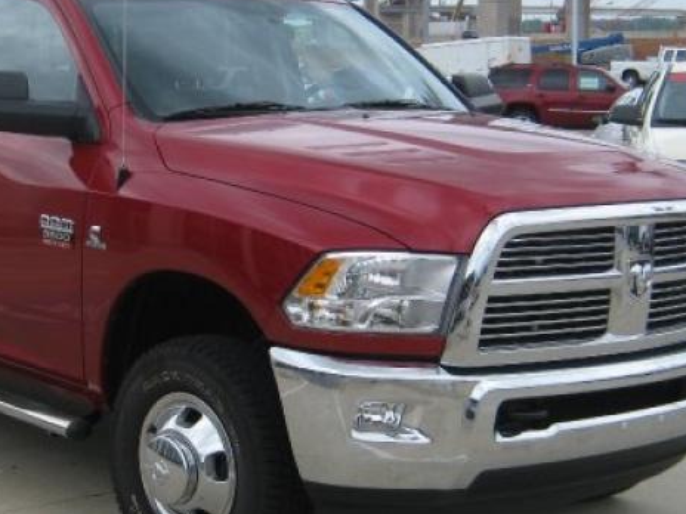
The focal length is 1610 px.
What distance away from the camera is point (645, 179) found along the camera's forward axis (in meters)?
5.30

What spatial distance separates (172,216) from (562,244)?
1.22 m

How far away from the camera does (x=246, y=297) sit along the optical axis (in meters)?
4.85

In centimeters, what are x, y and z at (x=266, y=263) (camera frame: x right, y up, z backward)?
(-23, -2, -481)

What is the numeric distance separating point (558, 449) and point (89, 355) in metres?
1.67

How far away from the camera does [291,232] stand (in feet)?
15.7

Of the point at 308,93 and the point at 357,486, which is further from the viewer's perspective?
the point at 308,93

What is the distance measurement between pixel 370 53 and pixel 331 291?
211 cm

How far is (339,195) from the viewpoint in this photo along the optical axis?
4.82m

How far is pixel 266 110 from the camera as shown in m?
5.85

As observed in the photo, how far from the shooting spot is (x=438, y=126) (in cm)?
575

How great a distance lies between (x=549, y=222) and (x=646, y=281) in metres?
0.49

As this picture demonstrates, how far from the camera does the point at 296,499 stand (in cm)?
495

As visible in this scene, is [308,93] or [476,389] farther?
[308,93]

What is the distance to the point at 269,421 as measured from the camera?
4869 millimetres

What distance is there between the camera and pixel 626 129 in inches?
544

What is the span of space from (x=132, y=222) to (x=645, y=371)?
5.58 ft

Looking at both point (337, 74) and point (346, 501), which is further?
point (337, 74)

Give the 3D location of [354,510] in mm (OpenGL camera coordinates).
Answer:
(33, -765, -4869)

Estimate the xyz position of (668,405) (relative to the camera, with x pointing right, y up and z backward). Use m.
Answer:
(1.03, -0.47, -5.22)

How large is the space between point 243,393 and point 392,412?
1.62 ft
